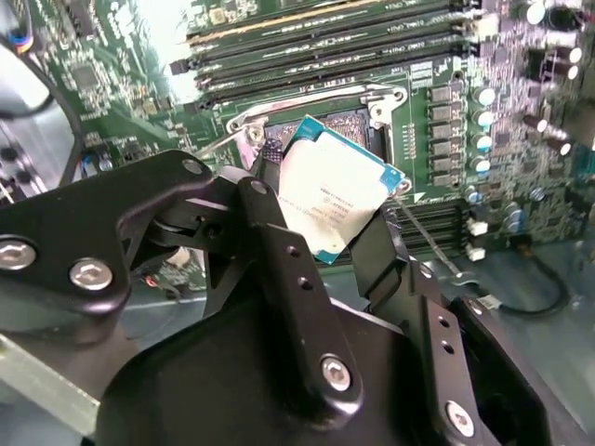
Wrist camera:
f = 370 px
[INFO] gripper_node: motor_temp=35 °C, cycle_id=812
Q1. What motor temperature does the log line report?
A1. 35 °C

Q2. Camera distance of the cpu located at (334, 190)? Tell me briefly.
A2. 14.4 centimetres from the camera.

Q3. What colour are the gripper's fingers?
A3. The gripper's fingers are black.

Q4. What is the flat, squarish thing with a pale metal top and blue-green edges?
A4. It is a computer processor, or CPU.

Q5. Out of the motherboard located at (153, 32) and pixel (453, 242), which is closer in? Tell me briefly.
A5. Looks like the motherboard located at (153, 32).

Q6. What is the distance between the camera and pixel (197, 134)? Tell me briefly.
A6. About 21.9 centimetres from the camera.

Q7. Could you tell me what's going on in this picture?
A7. A black robotic gripper is holding a CPU above the open socket of a green motherboard, with memory slots and other electronic components around it.

